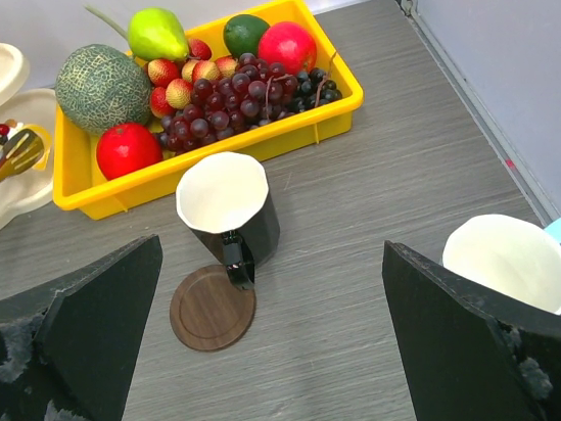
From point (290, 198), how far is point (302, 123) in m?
0.09

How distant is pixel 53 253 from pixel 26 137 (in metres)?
0.14

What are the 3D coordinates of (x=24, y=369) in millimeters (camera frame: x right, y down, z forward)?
(-46, 29, 72)

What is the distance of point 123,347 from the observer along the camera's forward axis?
0.12m

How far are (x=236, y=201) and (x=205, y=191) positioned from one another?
0.03 metres

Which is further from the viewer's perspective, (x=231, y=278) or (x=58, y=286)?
(x=231, y=278)

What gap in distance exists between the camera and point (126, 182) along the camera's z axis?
436 millimetres

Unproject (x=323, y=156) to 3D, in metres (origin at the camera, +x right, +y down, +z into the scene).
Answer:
(0.052, -0.066, 0.489)

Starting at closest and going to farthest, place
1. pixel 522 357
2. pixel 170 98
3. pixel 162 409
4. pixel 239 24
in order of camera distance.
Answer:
pixel 522 357 → pixel 162 409 → pixel 170 98 → pixel 239 24

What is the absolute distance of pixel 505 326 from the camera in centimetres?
7.3

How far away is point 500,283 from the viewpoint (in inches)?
12.10

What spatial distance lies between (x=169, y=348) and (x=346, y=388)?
17.4 centimetres

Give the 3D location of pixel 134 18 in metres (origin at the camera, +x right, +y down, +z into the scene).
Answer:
(-0.188, -0.246, 0.503)

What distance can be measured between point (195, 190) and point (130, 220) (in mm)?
168

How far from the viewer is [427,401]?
4.23 inches

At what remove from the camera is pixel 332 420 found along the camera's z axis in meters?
0.34

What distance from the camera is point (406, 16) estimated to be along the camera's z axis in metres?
0.61

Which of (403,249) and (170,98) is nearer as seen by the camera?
(403,249)

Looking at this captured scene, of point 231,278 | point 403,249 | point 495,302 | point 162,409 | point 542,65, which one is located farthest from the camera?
point 542,65

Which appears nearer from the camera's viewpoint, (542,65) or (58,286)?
(58,286)

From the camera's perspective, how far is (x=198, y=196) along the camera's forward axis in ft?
1.18

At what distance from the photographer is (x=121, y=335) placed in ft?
0.38

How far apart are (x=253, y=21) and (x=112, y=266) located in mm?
506
